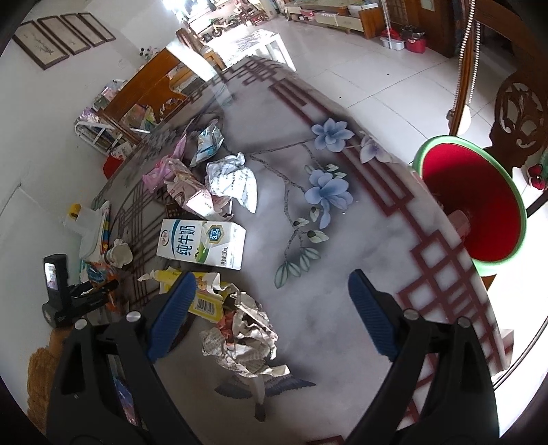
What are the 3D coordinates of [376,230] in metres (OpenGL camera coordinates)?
(0.107, -0.017, -0.198)

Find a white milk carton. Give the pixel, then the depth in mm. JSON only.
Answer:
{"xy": [202, 242], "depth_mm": 231}

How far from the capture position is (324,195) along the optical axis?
239 millimetres

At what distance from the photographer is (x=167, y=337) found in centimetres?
7.4

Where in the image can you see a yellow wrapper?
(205,304)

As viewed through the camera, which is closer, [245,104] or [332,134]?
[332,134]

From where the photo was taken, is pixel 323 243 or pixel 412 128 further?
pixel 412 128

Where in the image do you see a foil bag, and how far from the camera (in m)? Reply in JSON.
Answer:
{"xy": [207, 142], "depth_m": 0.330}

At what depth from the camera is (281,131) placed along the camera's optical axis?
0.31m

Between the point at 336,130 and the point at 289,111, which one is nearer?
the point at 336,130

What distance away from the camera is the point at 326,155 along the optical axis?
0.26 m

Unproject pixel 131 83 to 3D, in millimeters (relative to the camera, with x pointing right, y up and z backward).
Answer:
(-472, 440, -483)

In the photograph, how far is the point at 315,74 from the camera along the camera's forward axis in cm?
152.8

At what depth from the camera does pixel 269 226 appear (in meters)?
0.26

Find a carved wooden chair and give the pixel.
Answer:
(517, 119)

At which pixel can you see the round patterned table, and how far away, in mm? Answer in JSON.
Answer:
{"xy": [342, 273], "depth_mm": 198}

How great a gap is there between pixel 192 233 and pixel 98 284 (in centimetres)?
23.9

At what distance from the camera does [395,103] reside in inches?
42.57

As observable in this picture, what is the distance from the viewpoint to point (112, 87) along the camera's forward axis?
1061 millimetres

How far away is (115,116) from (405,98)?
1617 millimetres

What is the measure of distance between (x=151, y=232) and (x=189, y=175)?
176mm

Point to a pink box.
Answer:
[192,195]

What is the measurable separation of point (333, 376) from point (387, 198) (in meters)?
0.20
